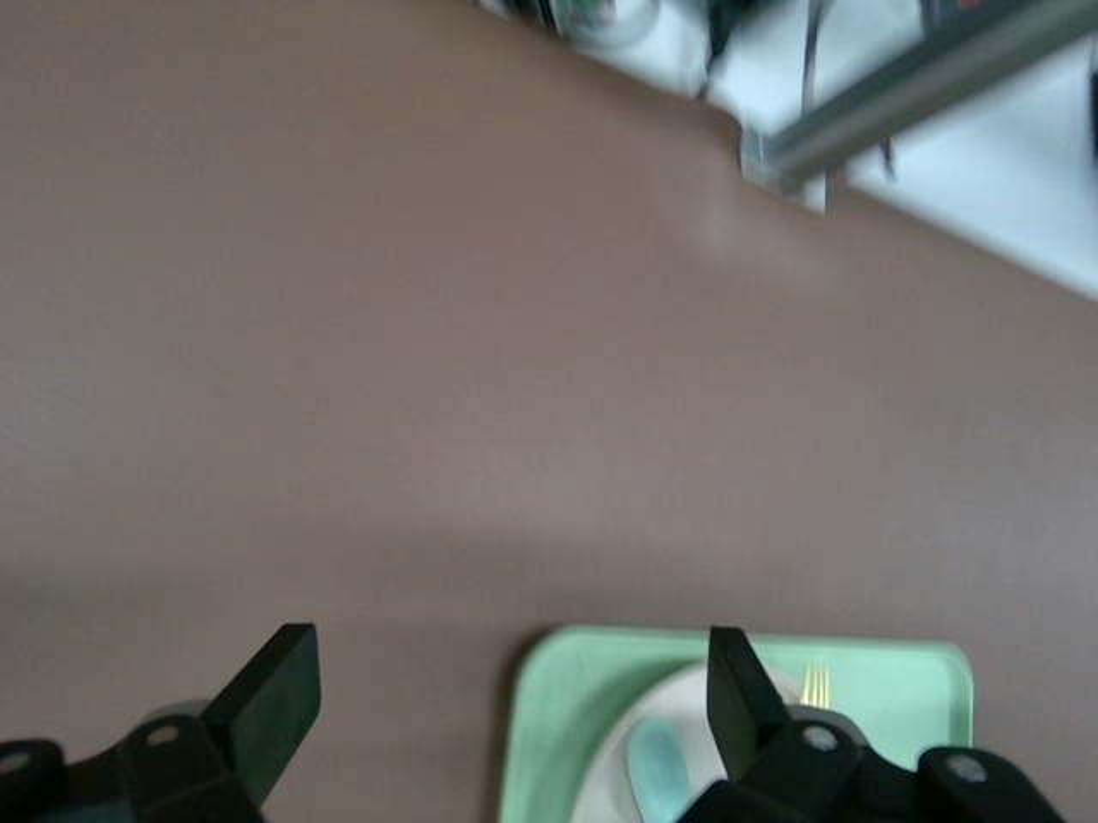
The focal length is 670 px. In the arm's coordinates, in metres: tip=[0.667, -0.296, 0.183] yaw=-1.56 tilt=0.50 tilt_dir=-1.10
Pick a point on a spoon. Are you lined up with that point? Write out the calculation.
Spoon: pixel (656, 762)
Where the gripper would land: (376, 591)
Error right in the image ≈ 0.149 m
Error up in the image ≈ -0.102 m
Image right, in the arm's axes = (cos(yaw), sin(yaw)) = (cos(-1.56), sin(-1.56)) = (0.011, -1.000)
Image up, in the arm's axes = (-sin(yaw), cos(yaw)) = (1.000, 0.011)
Move = error right × image right + error up × image up = 0.149 × (0.011, -1.000) + (-0.102) × (1.000, 0.011) = (-0.100, -0.150) m
Target = tip + move = (0.667, -0.296) + (-0.100, -0.150) = (0.567, -0.446) m
Length of the move = √((-0.100)² + (-0.150)²) = 0.180 m
Lined up (within 0.02 m)? 0.180 ≥ 0.02, so no
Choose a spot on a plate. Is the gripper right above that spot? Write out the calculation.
Plate: pixel (678, 722)
Where the gripper would land: (376, 591)
Error right in the image ≈ 0.168 m
Error up in the image ≈ -0.085 m
Image right, in the arm's axes = (cos(yaw), sin(yaw)) = (cos(-1.56), sin(-1.56)) = (0.011, -1.000)
Image up, in the arm's axes = (-sin(yaw), cos(yaw)) = (1.000, 0.011)
Move = error right × image right + error up × image up = 0.168 × (0.011, -1.000) + (-0.085) × (1.000, 0.011) = (-0.083, -0.169) m
Target = tip + move = (0.667, -0.296) + (-0.083, -0.169) = (0.584, -0.465) m
Length of the move = √((-0.083)² + (-0.169)²) = 0.188 m
Lined up (within 0.02 m)? 0.188 ≥ 0.02, so no
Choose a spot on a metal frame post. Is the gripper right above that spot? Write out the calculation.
Metal frame post: pixel (927, 78)
Where the gripper would land: (376, 591)
Error right in the image ≈ 0.263 m
Error up in the image ≈ 0.263 m
Image right, in the arm's axes = (cos(yaw), sin(yaw)) = (cos(-1.56), sin(-1.56)) = (0.011, -1.000)
Image up, in the arm's axes = (-sin(yaw), cos(yaw)) = (1.000, 0.011)
Move = error right × image right + error up × image up = 0.263 × (0.011, -1.000) + 0.263 × (1.000, 0.011) = (0.266, -0.260) m
Target = tip + move = (0.667, -0.296) + (0.266, -0.260) = (0.933, -0.556) m
Length of the move = √(0.266² + (-0.260)²) = 0.372 m
Lined up (within 0.02 m)? 0.372 ≥ 0.02, so no
